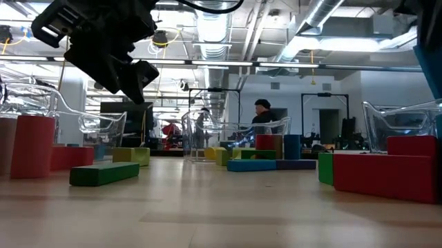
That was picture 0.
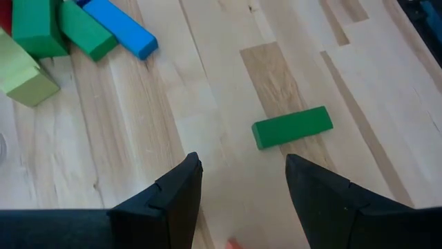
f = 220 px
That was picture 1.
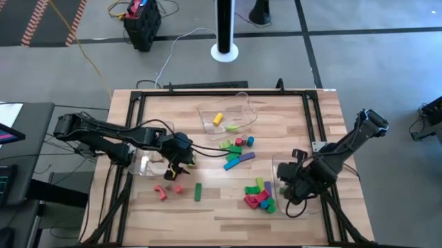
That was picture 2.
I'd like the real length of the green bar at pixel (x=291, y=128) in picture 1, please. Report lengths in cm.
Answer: 7.6 cm.
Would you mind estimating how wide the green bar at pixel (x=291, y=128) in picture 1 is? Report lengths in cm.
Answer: 2.5 cm.
